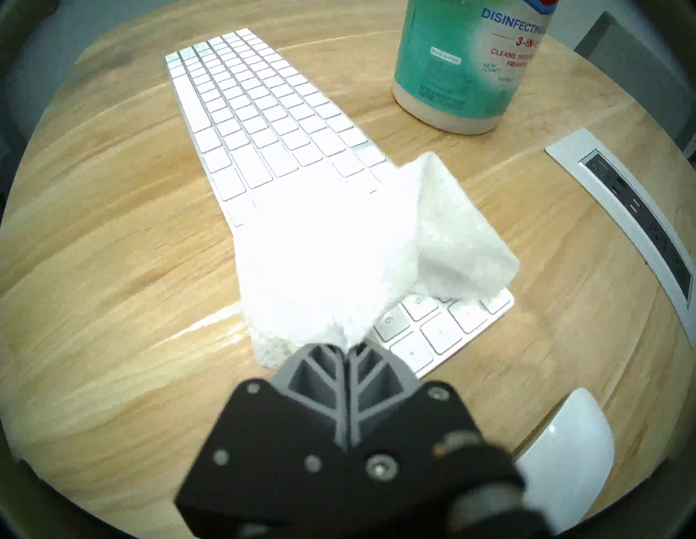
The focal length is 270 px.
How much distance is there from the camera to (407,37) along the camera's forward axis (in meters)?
0.180

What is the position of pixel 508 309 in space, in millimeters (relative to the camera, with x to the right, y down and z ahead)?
(92, 26, 141)

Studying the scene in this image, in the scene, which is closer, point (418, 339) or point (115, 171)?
point (418, 339)

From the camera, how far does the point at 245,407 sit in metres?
0.065

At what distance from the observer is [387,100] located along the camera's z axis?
0.231 metres

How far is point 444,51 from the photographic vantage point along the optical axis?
16.1 cm

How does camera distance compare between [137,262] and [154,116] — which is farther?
[154,116]

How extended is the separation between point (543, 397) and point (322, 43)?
397 millimetres

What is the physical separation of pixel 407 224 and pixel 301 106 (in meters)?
0.153

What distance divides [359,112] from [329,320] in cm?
19.0

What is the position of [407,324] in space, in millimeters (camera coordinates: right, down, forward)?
(31, 30, 130)

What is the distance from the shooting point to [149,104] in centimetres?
21.6

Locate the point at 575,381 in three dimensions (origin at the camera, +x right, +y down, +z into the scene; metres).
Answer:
(0.130, 0.066, 0.125)

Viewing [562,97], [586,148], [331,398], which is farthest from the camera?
[562,97]

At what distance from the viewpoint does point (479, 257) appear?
4.85 inches

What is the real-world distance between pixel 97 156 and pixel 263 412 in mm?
255

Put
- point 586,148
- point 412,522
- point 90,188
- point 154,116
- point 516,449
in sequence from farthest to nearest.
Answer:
point 586,148 > point 154,116 > point 90,188 > point 516,449 > point 412,522

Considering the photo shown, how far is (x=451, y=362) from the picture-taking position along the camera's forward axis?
127 mm

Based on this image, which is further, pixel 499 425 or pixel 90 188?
pixel 90 188

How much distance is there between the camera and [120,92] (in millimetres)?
230

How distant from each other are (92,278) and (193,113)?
0.149 metres

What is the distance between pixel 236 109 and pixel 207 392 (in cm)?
20.6

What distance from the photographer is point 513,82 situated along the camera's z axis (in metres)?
0.172
